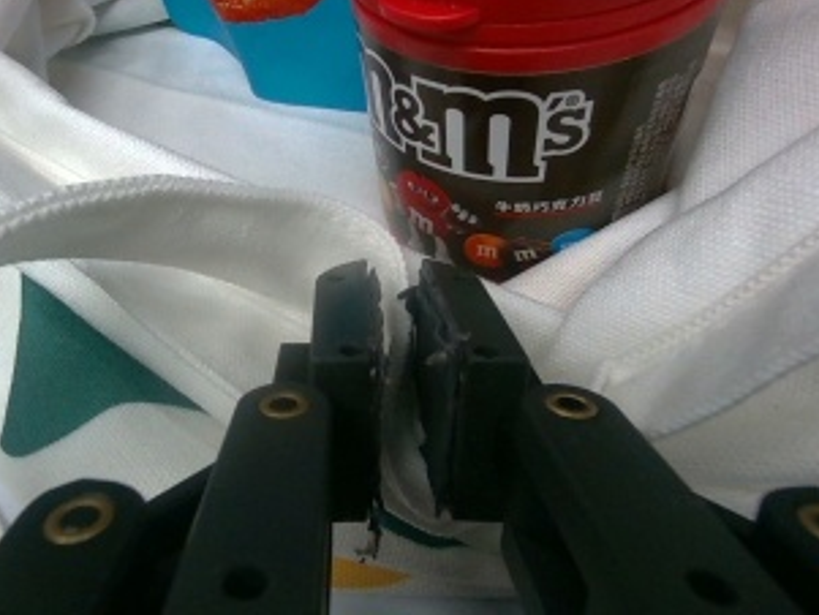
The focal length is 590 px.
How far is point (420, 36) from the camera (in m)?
0.091
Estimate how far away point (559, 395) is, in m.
0.072
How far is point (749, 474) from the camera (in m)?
0.088
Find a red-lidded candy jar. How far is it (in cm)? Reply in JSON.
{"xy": [526, 104], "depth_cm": 9.5}
